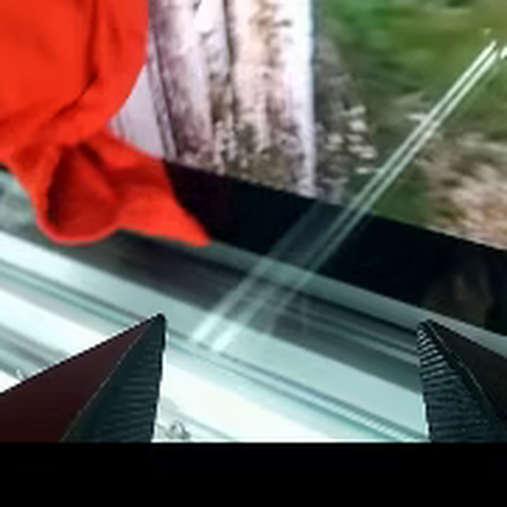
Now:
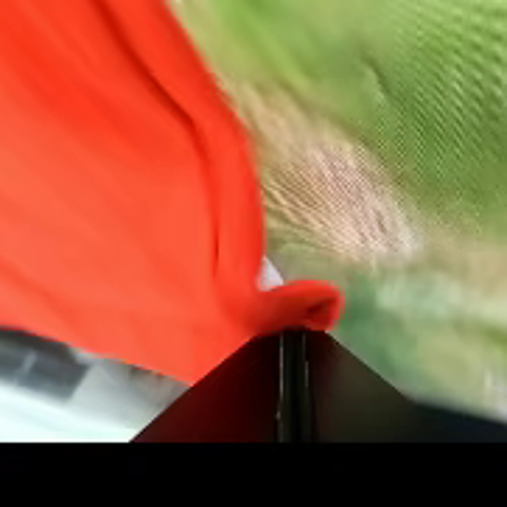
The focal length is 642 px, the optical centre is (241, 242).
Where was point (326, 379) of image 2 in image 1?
on the gripper
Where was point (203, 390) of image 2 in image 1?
on the gripper
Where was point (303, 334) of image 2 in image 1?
on the gripper
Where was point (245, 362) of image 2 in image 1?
on the gripper
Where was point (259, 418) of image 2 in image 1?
on the gripper
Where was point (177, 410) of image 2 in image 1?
on the gripper
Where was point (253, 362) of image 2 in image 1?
on the gripper
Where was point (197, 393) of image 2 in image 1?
on the gripper
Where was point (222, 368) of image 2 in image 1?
on the gripper
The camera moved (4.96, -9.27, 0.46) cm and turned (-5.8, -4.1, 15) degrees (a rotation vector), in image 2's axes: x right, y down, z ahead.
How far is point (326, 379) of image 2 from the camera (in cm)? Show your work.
Match in image 1: it moves with the camera, so can't triangulate
Depth: about 12.5 cm
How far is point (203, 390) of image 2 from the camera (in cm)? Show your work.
Match in image 1: it moves with the camera, so can't triangulate
Depth: about 11.8 cm
